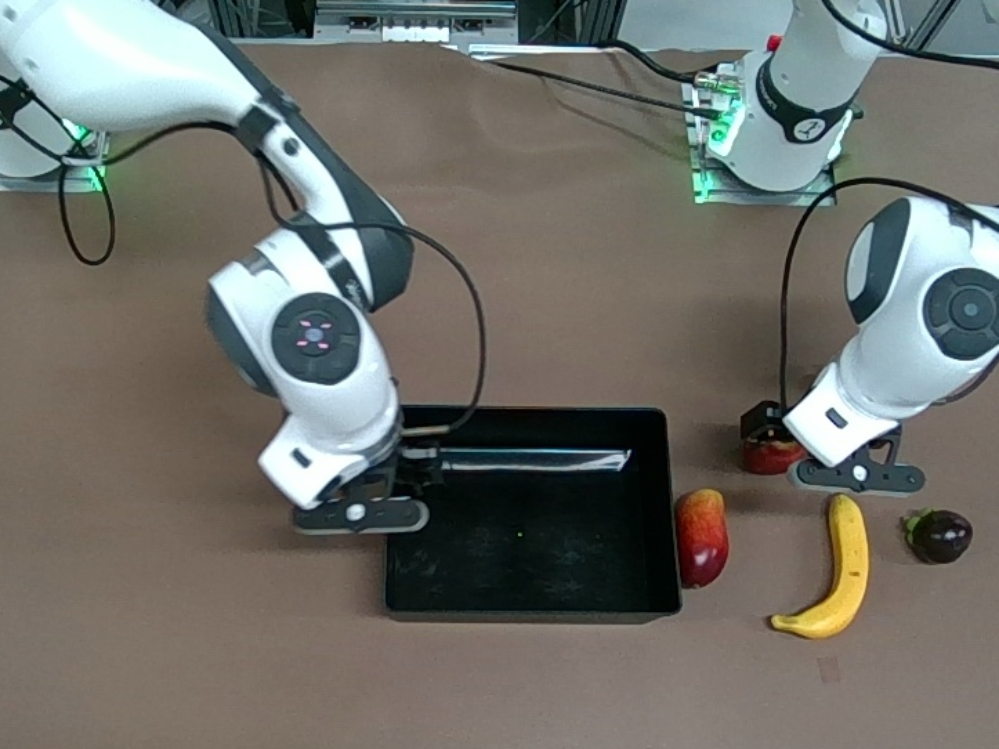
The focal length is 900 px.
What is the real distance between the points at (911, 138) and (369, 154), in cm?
77.1
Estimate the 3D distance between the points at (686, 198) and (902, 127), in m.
0.343
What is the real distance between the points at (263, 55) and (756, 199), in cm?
73.7
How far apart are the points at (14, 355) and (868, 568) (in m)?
1.084
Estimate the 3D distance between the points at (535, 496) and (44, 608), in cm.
60.3
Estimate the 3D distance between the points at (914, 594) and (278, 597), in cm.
75.6
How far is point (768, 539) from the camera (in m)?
1.093
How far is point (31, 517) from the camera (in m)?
1.101
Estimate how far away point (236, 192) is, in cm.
125.8
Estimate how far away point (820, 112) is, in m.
1.127
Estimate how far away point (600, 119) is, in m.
1.290
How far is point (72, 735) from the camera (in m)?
1.020
